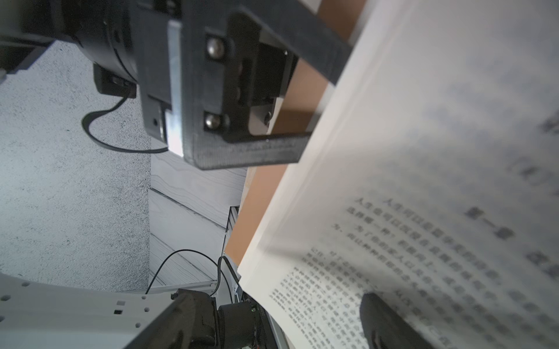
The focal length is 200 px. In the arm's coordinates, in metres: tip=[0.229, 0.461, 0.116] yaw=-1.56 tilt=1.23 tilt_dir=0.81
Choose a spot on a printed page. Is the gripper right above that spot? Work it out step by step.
Printed page: pixel (414, 207)
Going straight down, the gripper lands at: (322, 286)
Error right in the image: about 0.051 m
Error up in the image: about 0.035 m
Image right, in the arm's axes = (cos(yaw), sin(yaw)) = (cos(-1.56), sin(-1.56)) = (0.011, -1.000)
Image up, in the arm's axes = (-sin(yaw), cos(yaw)) = (1.000, 0.011)
Move = error right * image right + error up * image up = 0.051 * (0.011, -1.000) + 0.035 * (1.000, 0.011) = (0.036, -0.051) m
New position = tip + move = (0.229, 0.461) + (0.036, -0.051) = (0.265, 0.410) m
Distance to move = sqrt(0.036^2 + (-0.051)^2) = 0.062 m
Lined up (within 0.02 m)? 0.062 >= 0.02, so no
